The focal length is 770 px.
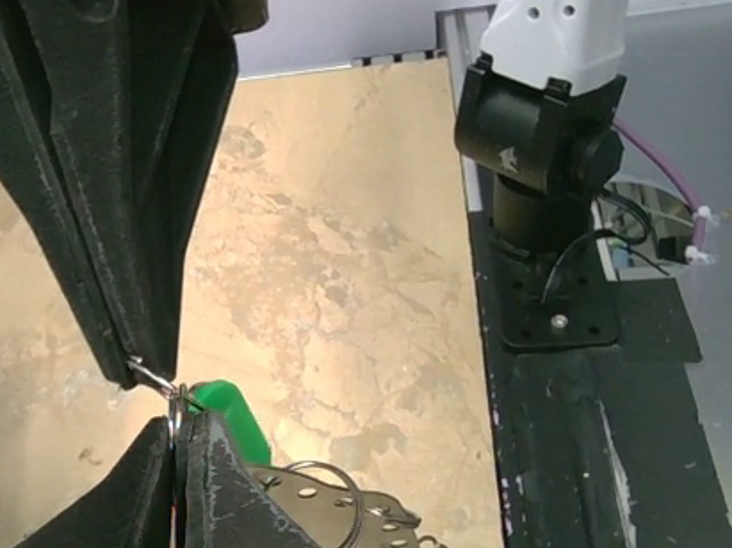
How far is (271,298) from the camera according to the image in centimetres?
56.2

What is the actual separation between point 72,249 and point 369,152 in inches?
21.23

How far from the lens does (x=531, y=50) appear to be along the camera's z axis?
1.422 ft

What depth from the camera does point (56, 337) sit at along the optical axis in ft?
1.815

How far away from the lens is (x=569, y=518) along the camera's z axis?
0.439 metres

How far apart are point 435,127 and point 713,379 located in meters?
0.301

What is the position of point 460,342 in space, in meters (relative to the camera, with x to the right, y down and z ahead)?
(0.059, 0.046, 0.526)

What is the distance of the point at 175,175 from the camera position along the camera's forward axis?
0.163 m

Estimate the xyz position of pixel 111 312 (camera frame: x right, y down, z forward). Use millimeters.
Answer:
(-48, 7, 139)

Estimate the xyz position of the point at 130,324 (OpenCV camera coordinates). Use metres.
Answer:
(-0.045, 0.010, 0.140)

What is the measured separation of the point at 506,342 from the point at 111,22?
425 mm

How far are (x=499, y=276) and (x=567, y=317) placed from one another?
53mm

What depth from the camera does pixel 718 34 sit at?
70.6 cm

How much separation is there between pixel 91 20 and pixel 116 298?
50 millimetres

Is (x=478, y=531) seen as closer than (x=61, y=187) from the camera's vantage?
No

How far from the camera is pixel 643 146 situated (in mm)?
608

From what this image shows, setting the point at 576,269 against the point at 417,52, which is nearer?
the point at 576,269

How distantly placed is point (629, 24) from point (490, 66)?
1.086 feet

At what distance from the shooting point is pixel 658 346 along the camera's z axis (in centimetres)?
50.5

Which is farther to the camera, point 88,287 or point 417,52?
point 417,52

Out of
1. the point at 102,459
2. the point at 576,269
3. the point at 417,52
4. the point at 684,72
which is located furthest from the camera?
the point at 417,52

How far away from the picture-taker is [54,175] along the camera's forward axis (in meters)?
0.126

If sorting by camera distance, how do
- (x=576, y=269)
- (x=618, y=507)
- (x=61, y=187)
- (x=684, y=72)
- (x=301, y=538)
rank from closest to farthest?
(x=301, y=538)
(x=61, y=187)
(x=618, y=507)
(x=576, y=269)
(x=684, y=72)
